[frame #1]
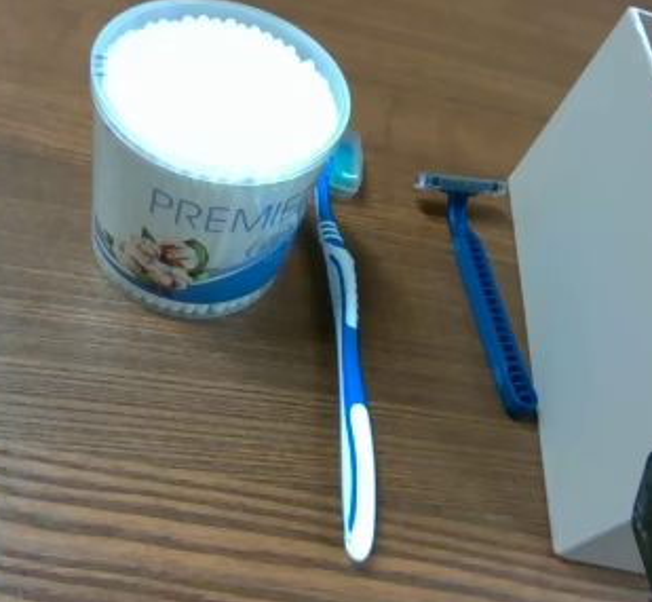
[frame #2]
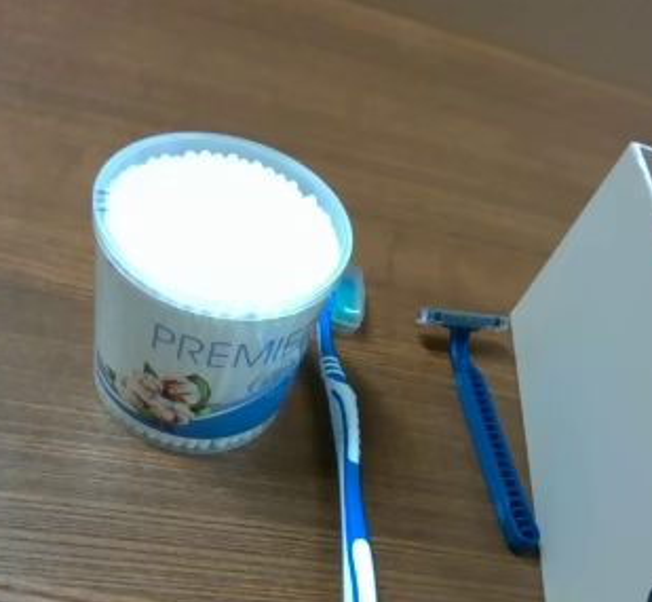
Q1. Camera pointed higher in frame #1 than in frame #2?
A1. No

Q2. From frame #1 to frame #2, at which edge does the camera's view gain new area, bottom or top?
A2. Top

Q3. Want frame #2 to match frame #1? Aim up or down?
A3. Down

